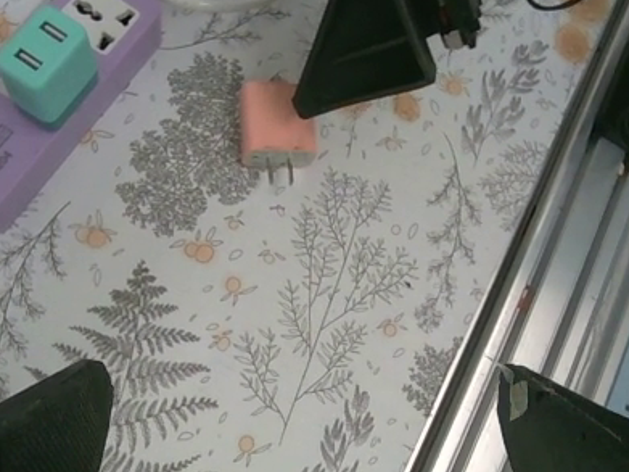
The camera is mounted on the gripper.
If some code reports x(the purple socket strip) < x(the pink plug near x=279, y=140) for this photo, which way across the image, right or left, does its x-axis run?
[A] left
[B] right
Answer: [B]
After a left-right mirror of this image, would the purple socket strip sit in the left or right half?
[A] right
[B] left
Answer: [A]
If a tool must reach the pink plug near x=279, y=140 from the side facing the teal plug near x=47, y=65, is that right or left, from the camera's view?
[A] left
[B] right
Answer: [A]
Which direction in the picture, right or left, would the teal plug near x=47, y=65 travel if it were pushed directly toward the gripper?
[A] right
[B] left
Answer: [A]
